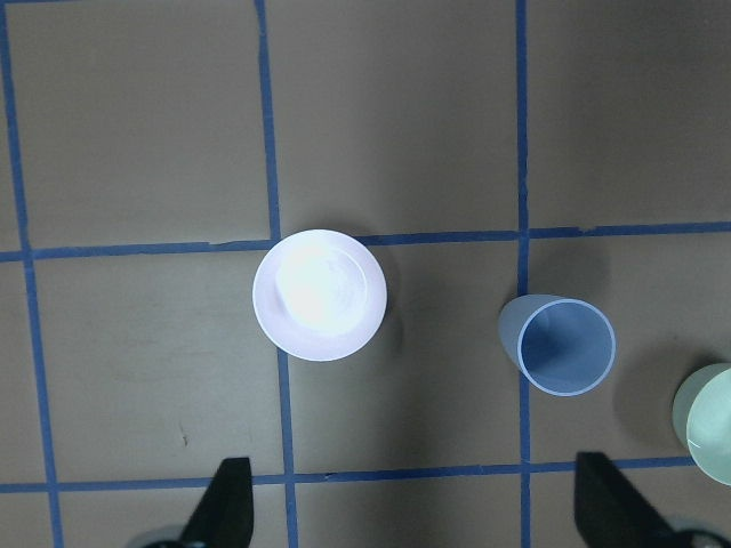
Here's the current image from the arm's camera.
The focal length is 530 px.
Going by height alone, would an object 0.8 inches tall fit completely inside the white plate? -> yep
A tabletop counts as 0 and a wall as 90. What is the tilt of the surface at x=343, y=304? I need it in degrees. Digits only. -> 8
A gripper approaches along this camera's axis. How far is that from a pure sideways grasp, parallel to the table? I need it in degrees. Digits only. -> 84
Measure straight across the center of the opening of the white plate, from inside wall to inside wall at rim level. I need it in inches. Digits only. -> 4.4
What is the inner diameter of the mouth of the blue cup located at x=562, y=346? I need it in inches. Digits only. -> 2.9
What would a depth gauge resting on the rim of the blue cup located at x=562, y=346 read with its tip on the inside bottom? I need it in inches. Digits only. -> 4.0
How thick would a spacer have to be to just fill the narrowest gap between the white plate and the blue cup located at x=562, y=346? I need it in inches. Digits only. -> 4.1
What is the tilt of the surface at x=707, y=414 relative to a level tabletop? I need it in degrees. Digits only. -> 5
